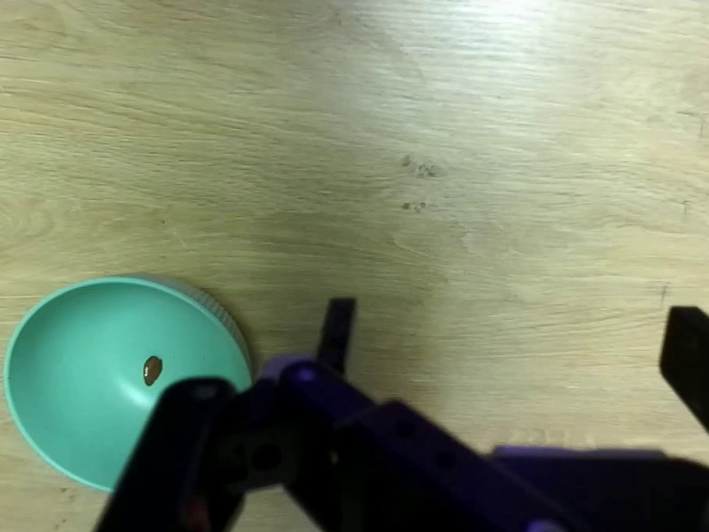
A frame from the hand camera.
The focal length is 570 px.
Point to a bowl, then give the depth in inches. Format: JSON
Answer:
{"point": [83, 353], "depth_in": 16.3}
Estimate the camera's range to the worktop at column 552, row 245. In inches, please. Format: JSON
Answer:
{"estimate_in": 16.0}
